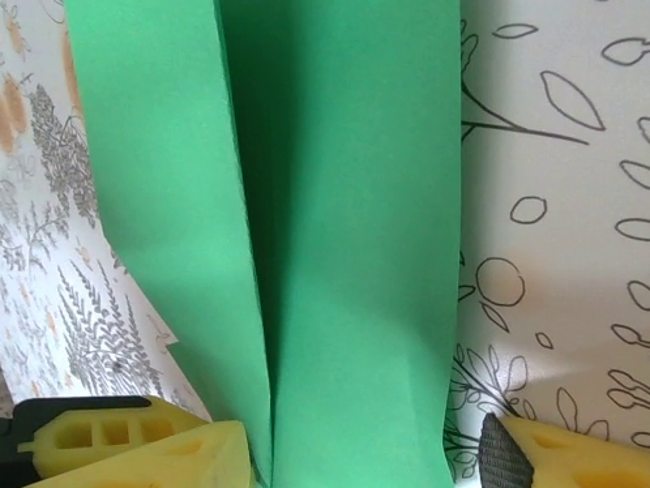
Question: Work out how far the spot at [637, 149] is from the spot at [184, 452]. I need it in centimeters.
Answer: About 7.8 cm

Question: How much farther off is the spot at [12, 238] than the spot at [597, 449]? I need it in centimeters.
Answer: About 29.3 cm

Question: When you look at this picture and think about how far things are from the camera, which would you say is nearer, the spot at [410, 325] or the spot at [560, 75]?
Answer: The spot at [560, 75]

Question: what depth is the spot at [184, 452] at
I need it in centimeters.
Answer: About 7.9 cm

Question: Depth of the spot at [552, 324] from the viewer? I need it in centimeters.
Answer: About 7.9 cm

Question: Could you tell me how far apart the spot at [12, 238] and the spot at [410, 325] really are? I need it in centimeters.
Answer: About 35.8 cm

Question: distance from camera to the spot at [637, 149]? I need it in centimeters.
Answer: About 6.3 cm

